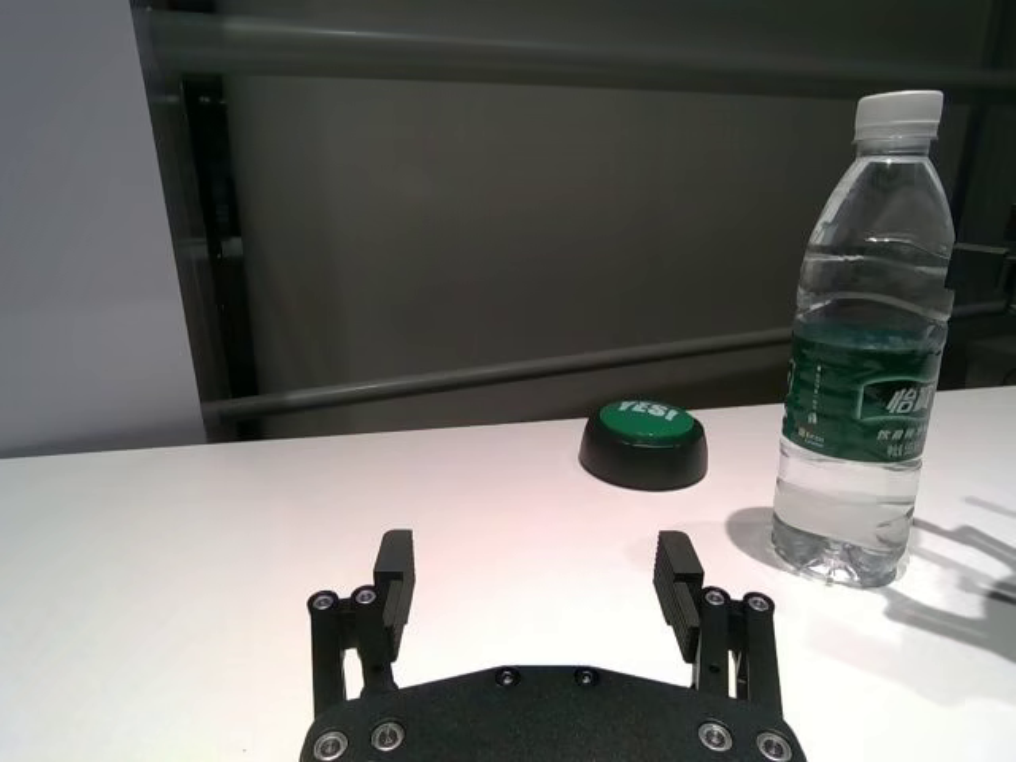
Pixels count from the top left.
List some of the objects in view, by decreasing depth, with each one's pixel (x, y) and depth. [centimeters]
- green and black button: [642, 445], 38.8 cm
- clear plastic water bottle: [875, 304], 26.5 cm

